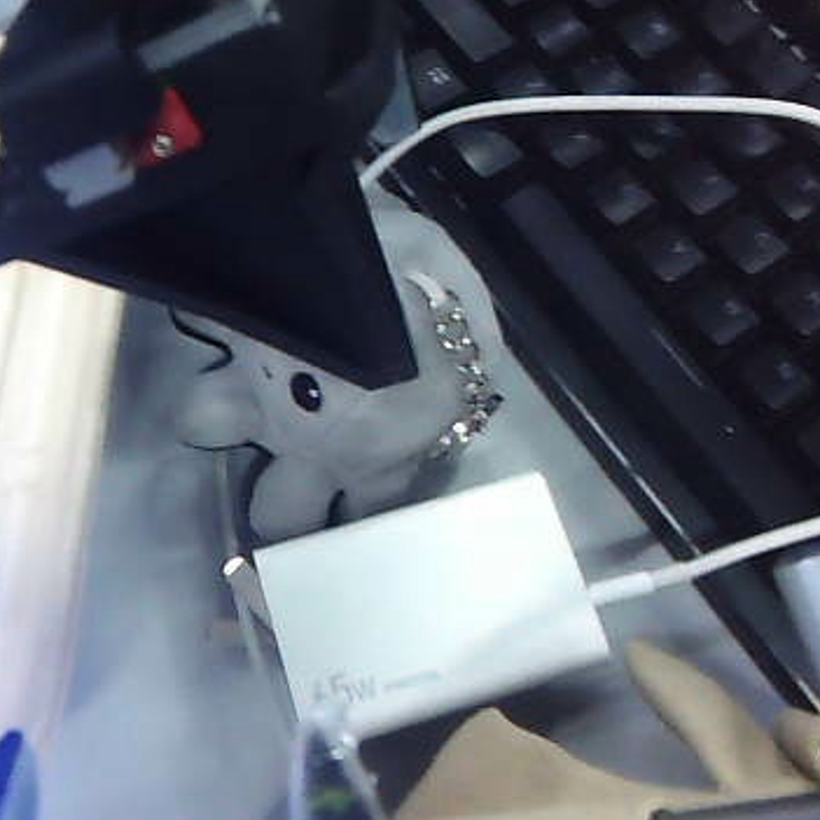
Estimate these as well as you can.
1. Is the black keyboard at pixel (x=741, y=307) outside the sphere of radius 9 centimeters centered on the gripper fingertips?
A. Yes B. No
A
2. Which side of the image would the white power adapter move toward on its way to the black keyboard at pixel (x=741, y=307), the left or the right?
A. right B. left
A
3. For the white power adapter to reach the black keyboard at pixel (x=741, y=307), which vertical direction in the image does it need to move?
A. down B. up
B
